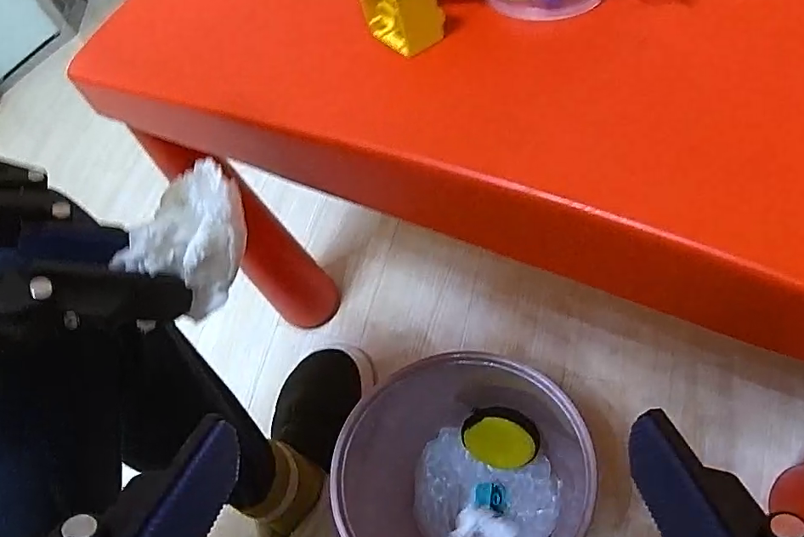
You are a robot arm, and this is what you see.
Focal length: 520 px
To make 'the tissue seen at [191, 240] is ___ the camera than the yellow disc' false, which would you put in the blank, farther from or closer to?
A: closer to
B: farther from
B
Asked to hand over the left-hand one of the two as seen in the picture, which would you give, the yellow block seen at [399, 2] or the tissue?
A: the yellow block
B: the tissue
B
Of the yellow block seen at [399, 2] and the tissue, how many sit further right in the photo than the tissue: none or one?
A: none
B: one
B
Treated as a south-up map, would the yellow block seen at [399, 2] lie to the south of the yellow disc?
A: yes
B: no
A
